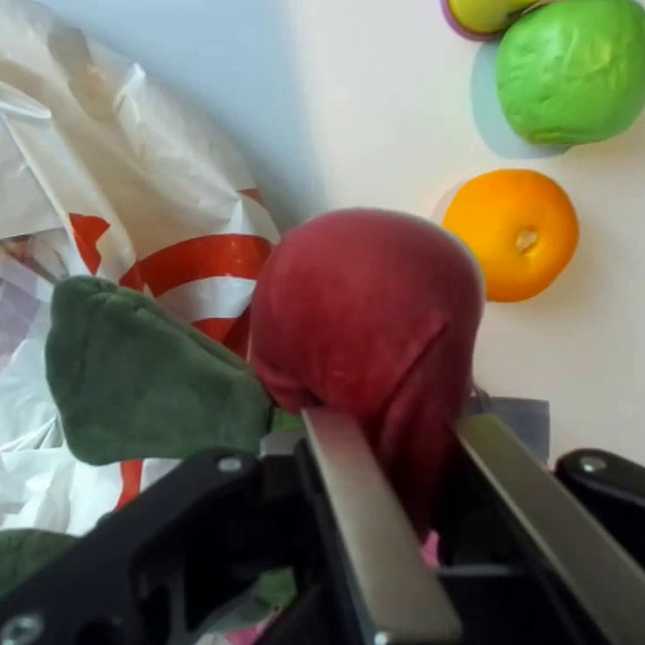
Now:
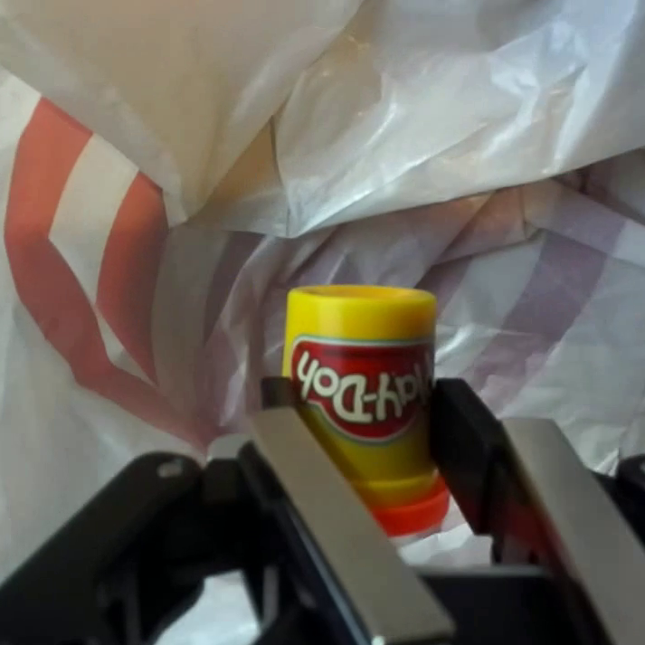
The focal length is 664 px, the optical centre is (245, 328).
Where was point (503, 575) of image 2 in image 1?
on the gripper
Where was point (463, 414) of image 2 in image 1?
on the gripper
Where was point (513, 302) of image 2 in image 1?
out of view
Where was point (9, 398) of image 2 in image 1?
out of view
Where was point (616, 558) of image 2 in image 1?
on the gripper
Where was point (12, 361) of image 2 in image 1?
out of view
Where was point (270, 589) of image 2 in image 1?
on the gripper
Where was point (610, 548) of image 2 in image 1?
on the gripper
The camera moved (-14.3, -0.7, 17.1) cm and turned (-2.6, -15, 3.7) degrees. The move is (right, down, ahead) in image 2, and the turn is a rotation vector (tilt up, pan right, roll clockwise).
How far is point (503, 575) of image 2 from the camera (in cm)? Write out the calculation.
In image 1: it moves with the camera, so can't triangulate
Depth ≈ 9.3 cm
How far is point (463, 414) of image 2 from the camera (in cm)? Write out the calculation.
In image 1: it moves with the camera, so can't triangulate
Depth ≈ 15.0 cm
